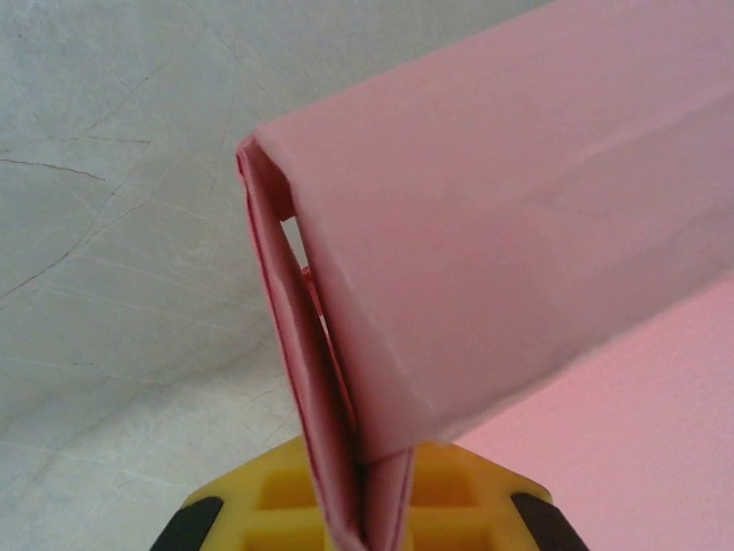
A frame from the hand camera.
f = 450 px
Subtracting the depth of the spot at 33,216 from that of the spot at 614,507 gives 1 inch.
The depth of the spot at 44,262 is 5 inches.
From where the picture was taken, the spot at 18,515 is about 5 inches away.
From the viewpoint of this photo, the spot at 201,404 is 5 inches away.
The estimated depth of the spot at 129,227 from the camera is 5 inches.
The 3D distance between the spot at 614,507 and the spot at 44,262 comes to 8 inches.
